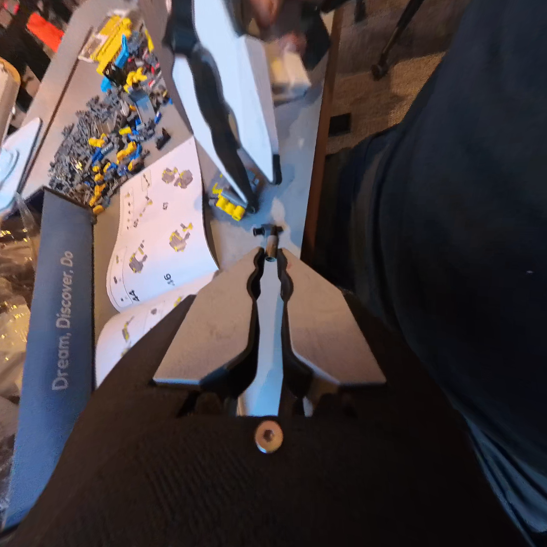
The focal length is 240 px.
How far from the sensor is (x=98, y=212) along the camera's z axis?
12.45 inches

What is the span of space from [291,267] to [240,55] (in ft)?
0.336

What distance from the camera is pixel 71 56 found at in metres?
0.550

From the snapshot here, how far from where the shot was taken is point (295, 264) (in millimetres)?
115

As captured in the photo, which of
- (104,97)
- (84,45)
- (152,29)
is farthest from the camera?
(84,45)

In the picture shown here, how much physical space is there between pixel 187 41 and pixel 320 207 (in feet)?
0.707

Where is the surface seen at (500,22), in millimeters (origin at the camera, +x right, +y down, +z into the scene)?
(102, -113, 106)

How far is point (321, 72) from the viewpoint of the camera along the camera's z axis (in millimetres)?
225

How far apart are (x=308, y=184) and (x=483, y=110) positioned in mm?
113

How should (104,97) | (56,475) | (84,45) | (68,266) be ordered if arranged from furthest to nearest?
(84,45), (104,97), (68,266), (56,475)

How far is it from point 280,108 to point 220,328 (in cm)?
24.1

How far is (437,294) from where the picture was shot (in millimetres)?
134

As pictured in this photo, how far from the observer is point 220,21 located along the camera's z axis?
0.110 metres

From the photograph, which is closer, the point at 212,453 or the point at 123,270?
the point at 212,453

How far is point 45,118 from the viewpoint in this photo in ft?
1.667

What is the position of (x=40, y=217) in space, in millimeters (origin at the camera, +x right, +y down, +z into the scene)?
(-271, -65, 271)

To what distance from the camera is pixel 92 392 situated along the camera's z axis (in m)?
0.230

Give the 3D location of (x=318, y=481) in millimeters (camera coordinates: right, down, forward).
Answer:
(8, 39, 44)

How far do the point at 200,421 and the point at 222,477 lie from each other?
12 millimetres

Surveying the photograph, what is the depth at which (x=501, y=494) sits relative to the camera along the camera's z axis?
0.184 m

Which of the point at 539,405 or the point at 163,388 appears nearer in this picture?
the point at 163,388

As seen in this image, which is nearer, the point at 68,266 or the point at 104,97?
the point at 68,266

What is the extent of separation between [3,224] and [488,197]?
47.1 cm
